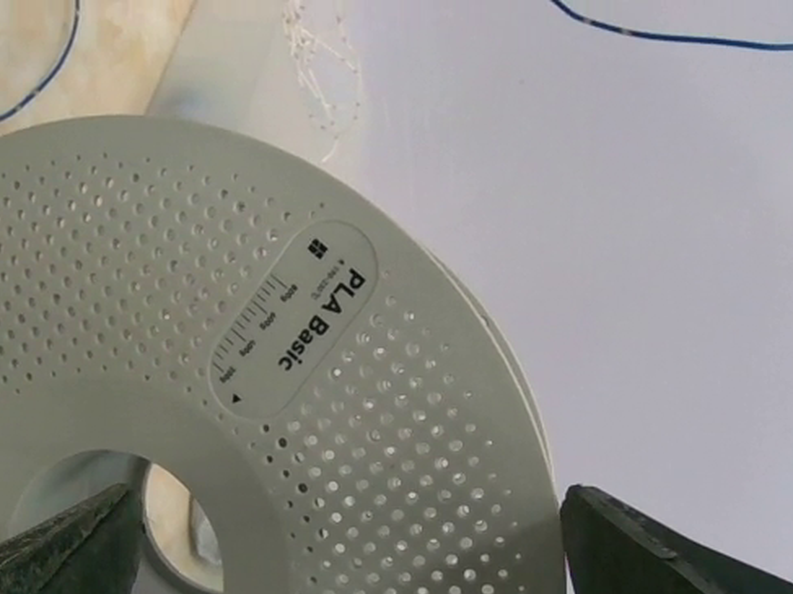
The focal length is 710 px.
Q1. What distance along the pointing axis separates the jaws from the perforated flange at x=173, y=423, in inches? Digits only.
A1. 0.5

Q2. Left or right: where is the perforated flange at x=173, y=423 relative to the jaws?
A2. left

